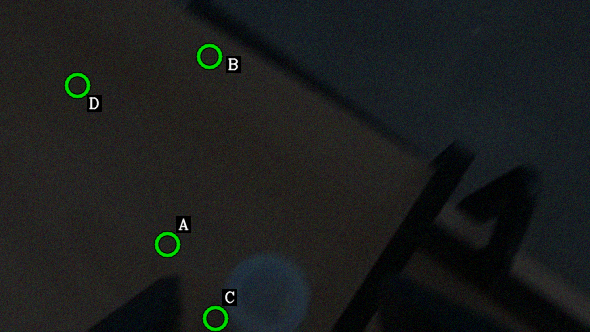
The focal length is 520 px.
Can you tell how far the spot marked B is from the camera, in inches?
~11.1 in.
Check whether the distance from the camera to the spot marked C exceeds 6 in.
Yes.
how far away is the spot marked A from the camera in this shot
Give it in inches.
~9.8 in.
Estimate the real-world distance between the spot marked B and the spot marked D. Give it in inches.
~2.9 in.
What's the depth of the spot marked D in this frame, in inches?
~10.7 in.
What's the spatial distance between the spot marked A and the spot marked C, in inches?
~1.7 in.
